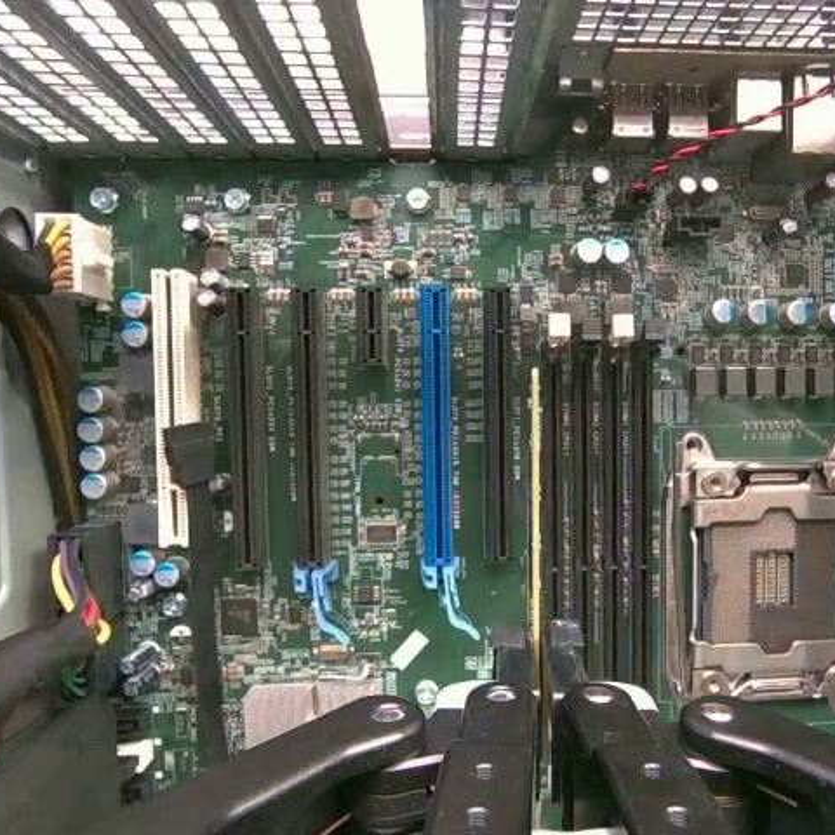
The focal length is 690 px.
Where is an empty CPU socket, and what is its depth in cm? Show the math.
Pixel: (773, 566)
Endpoints: (769, 699), (772, 462)
Size in pixels = sqrt((772 - 769)^2 + (699 - 462)^2) = 237 px
Actual size ≈ 8.4 cm
Distance from the camera = focal length * actual size / size in pixels = 690 * 8.4 / 237 = 24.5 cm
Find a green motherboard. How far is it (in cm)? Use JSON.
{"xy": [350, 261], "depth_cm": 22.8}
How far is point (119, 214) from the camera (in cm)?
22.1
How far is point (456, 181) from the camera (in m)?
0.23
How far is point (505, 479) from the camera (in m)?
0.23
